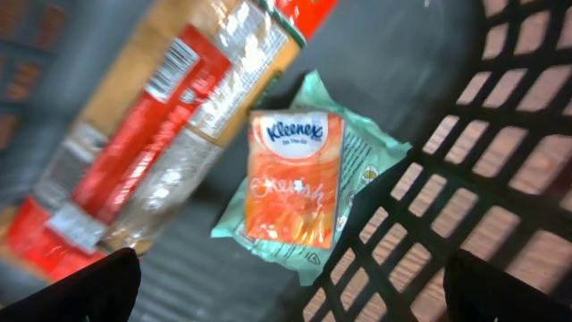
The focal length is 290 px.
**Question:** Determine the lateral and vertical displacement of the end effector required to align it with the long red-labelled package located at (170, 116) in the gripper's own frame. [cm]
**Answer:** left 6.3cm, then up 2.5cm

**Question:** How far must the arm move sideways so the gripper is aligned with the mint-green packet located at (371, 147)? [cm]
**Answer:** right 5.4cm

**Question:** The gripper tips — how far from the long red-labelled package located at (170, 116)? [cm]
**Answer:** about 10.7cm

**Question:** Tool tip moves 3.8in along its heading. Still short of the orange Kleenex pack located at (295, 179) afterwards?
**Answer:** no

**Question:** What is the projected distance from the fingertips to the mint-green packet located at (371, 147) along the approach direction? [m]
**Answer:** about 0.098m

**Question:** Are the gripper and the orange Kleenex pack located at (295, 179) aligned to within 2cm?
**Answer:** yes

